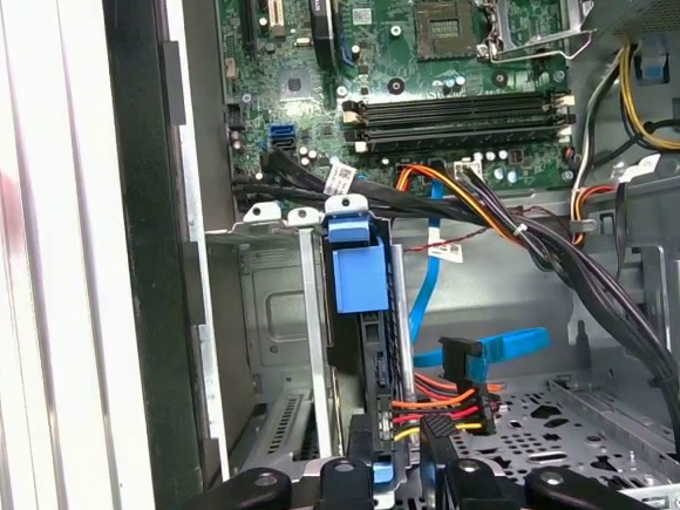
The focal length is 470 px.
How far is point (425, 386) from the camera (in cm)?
21.6
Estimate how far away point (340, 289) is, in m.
0.188
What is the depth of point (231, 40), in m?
0.321
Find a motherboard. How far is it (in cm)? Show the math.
Position in the image: (365, 70)
Edges: (224, 81), (568, 81)
Size in pixels = 568 - 224 = 344 px
True size ~ 24.4 cm
Depth = focal length * true size / size in pixels = 470 * 24.4 / 344 = 33.3 cm
